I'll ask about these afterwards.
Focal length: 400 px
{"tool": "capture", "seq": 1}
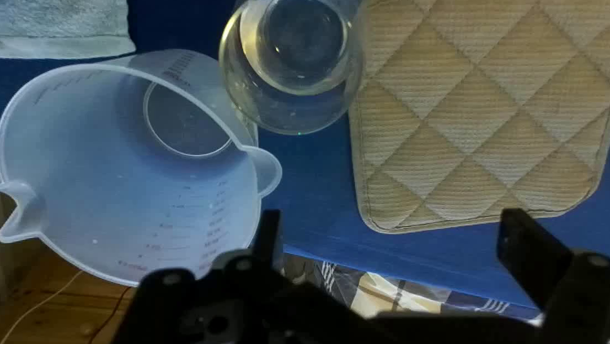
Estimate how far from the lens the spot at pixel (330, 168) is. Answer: 0.351 m
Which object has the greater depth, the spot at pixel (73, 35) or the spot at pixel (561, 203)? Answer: The spot at pixel (561, 203)
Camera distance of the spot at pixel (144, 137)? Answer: 0.336 m
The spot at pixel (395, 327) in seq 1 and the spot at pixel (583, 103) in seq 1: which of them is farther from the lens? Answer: The spot at pixel (583, 103) in seq 1
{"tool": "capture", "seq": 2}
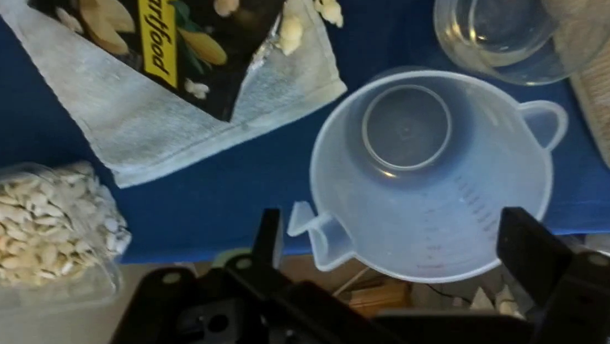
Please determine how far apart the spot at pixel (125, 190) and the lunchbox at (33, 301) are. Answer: 0.148 m
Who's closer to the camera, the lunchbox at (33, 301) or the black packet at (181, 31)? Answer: The black packet
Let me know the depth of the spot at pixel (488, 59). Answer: 0.302 m
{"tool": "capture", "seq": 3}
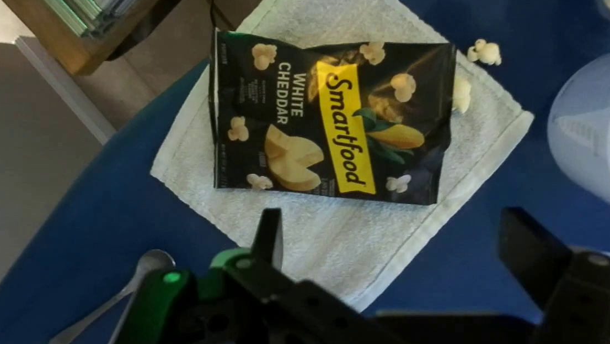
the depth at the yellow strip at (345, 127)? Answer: 0.289 m
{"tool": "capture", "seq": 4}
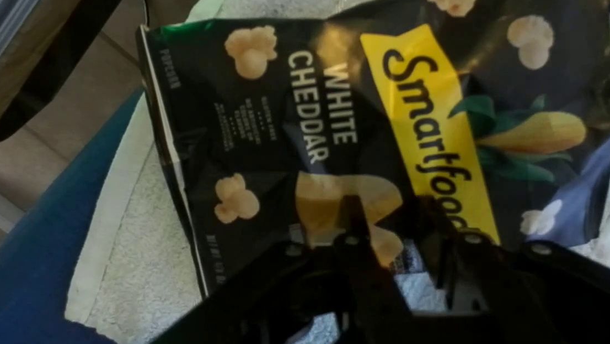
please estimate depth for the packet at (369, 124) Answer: 0.143 m
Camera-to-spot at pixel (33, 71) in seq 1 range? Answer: 0.313 m
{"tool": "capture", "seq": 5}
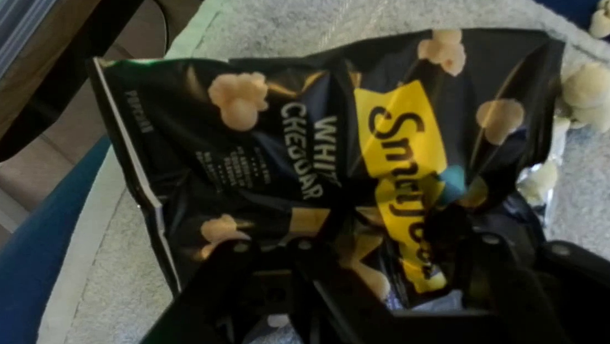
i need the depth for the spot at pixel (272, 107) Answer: 0.123 m
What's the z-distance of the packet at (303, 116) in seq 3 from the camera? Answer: 0.292 m
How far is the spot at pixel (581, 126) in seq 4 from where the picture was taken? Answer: 0.137 m
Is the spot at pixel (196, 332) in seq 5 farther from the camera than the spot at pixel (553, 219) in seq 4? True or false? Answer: False
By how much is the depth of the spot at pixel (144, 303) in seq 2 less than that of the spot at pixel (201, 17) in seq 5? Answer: 0.072 m
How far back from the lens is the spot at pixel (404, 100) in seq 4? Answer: 0.139 m
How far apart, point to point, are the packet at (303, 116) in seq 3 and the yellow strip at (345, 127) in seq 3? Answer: 0.032 m
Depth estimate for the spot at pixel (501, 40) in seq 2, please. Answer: 0.301 m
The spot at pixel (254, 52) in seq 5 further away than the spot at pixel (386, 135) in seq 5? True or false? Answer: True
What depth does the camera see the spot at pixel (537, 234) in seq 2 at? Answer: 0.132 m
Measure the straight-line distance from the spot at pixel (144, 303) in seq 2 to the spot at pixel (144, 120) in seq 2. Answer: 0.299 m
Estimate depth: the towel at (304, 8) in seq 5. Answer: 0.169 m
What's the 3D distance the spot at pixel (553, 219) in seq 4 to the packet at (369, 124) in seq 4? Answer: 0.079 m
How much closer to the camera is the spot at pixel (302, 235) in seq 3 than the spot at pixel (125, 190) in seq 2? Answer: 0.056 m
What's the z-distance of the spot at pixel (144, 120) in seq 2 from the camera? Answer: 0.368 m
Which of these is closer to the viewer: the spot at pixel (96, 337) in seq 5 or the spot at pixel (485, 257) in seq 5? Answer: The spot at pixel (485, 257) in seq 5
